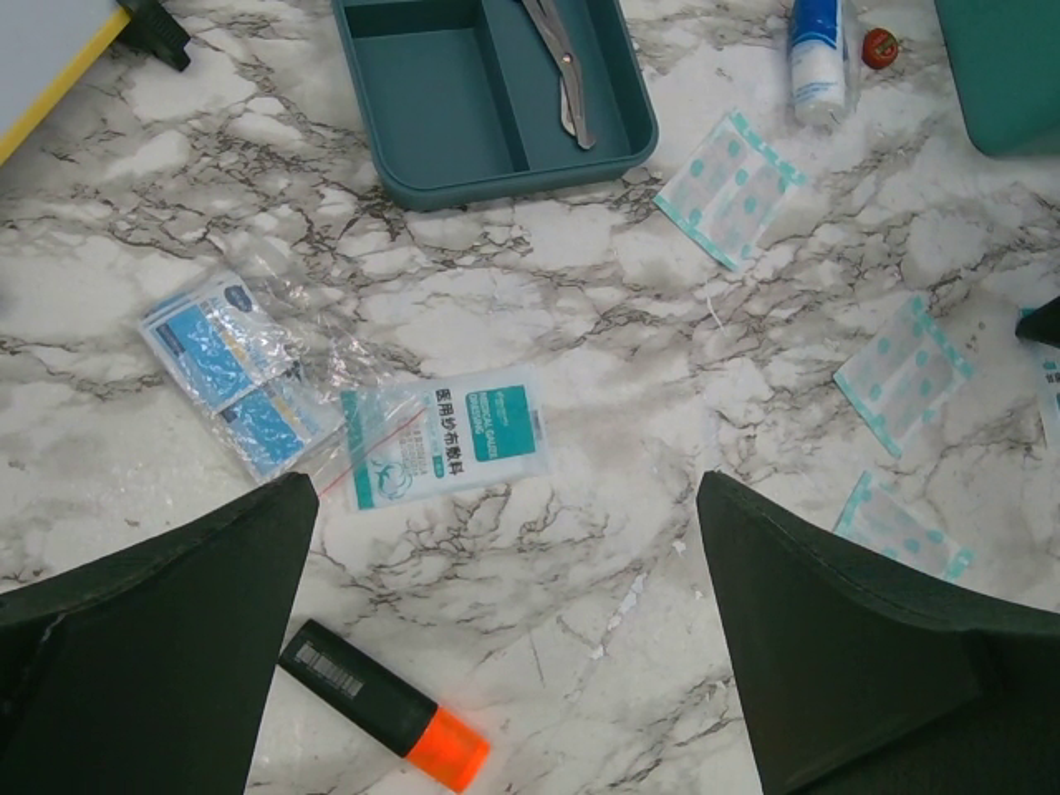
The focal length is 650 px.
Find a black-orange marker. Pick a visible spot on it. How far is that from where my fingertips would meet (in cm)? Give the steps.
Where the fingertips would meet: pixel (506, 488), depth ≈ 14.9 cm
Black-orange marker: pixel (381, 703), depth ≈ 29.2 cm
Forward = object depth - fingertip depth = 29.2 - 14.9 = 14.3 cm
Right of the fingertips ≈ -6.3 cm
Down from the fingertips ≈ 11.6 cm
Distance = √(forward² + right² + down²) = √(14.3² + (-6.3)² + 11.6²) = 19.5 cm
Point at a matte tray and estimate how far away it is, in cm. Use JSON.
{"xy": [454, 75], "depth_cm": 36.1}
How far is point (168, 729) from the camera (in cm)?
9.0
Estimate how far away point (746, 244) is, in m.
0.393
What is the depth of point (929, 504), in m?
0.400
